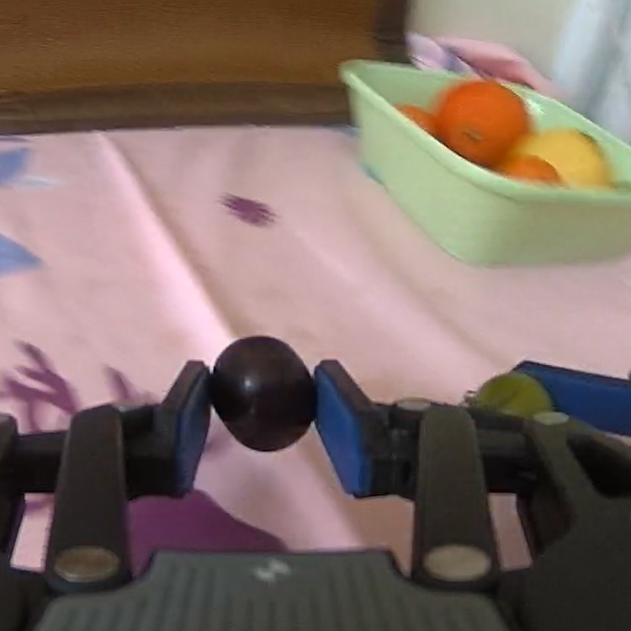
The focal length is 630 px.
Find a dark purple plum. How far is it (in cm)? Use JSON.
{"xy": [262, 405], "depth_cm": 13.6}
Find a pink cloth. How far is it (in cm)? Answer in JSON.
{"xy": [172, 258], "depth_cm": 24.9}
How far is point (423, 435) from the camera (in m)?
0.090
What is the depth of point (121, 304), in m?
0.227
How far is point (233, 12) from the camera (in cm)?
44.6
